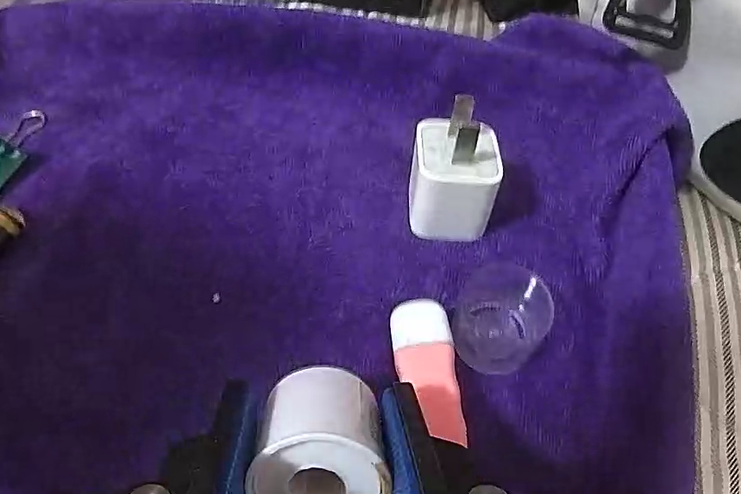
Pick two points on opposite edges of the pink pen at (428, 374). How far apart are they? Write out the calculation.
Physical size ≈ 1.5 cm
Edge pixels: (399, 379), (454, 370)
Apparent size = √((454 - 399)² + (379 - 370)²) = 56 px
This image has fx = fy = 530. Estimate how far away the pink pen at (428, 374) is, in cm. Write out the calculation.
Distance from the camera = focal length · physical size / apparent size = 530 · 1.5 / 56 = 14.2 cm
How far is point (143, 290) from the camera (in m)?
0.165
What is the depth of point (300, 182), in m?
0.189
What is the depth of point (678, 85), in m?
0.155
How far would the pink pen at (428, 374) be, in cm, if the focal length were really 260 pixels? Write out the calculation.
Distance from the camera = focal length · physical size / apparent size = 260 · 1.5 / 56 = 7.0 cm
